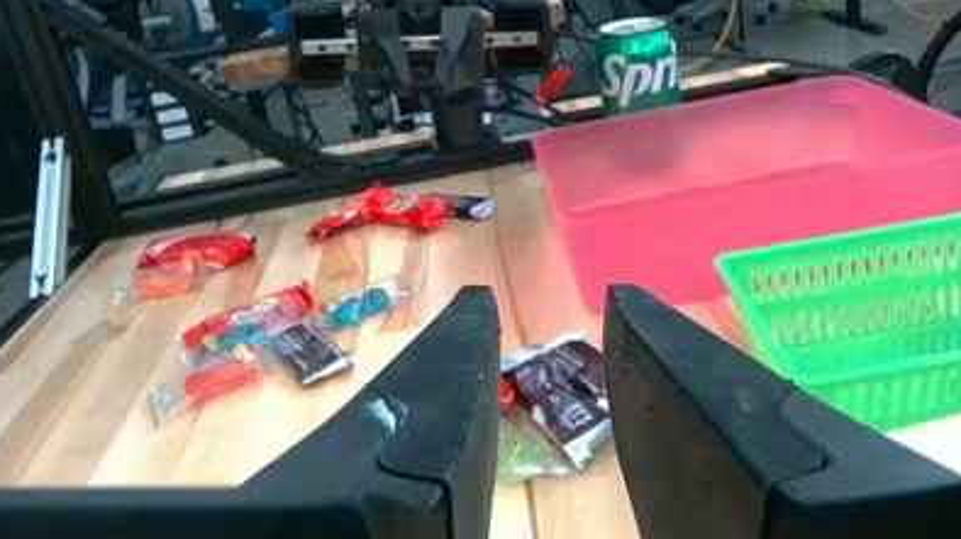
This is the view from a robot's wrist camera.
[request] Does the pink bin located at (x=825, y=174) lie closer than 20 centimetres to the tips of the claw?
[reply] No
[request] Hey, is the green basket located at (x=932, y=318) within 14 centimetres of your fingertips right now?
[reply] No
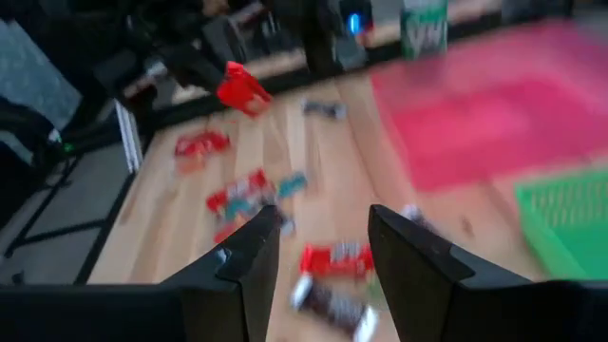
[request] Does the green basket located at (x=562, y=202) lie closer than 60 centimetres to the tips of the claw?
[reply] Yes
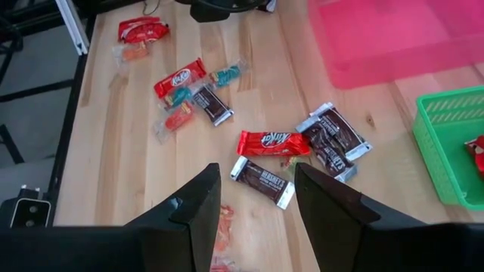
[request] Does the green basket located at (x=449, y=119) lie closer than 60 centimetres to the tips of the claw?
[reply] Yes
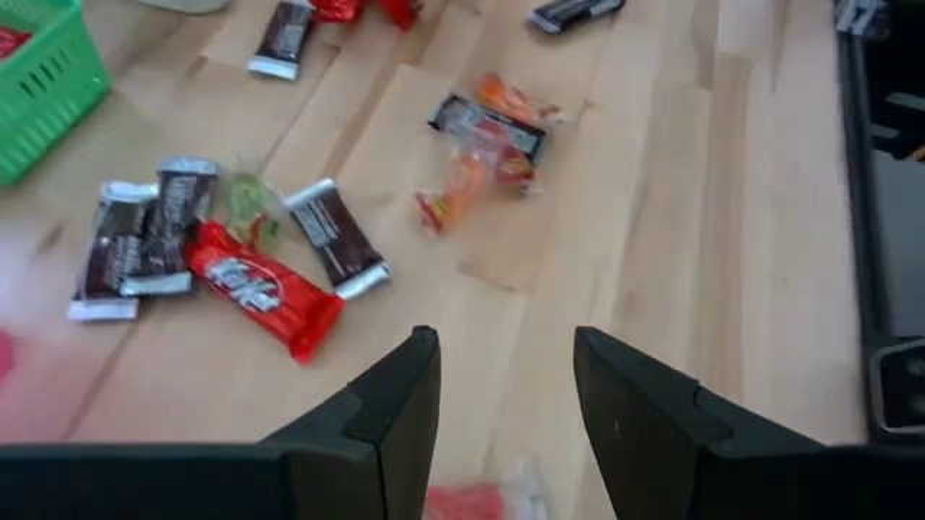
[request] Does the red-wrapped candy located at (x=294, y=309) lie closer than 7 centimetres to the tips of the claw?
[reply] No
